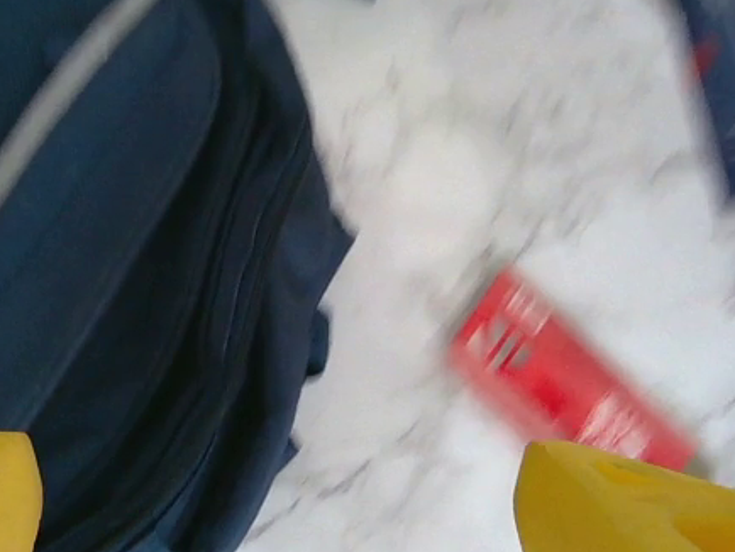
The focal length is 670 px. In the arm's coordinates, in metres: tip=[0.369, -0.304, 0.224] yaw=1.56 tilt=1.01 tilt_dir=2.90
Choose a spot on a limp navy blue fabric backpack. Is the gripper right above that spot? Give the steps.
Limp navy blue fabric backpack: at (31, 209)
Where the gripper would land: (134, 529)
Offset right in the image ~ -0.047 m
Offset up in the image ~ 0.100 m
Image right, in the arm's axes = (cos(yaw), sin(yaw)) = (cos(1.56), sin(1.56)) = (0.011, 1.000)
Image up, in the arm's axes = (-sin(yaw), cos(yaw)) = (-1.000, 0.011)
Move = offset right * image right + offset up * image up = -0.047 * (0.011, 1.000) + 0.100 * (-1.000, 0.011) = (-0.101, -0.046) m
Target = tip + move = (0.369, -0.304) + (-0.101, -0.046) = (0.268, -0.350) m
Distance to move = sqrt((-0.101)**2 + (-0.046)**2) = 0.111 m
Lined up (within 0.02 m)? 0.111 >= 0.02, so no
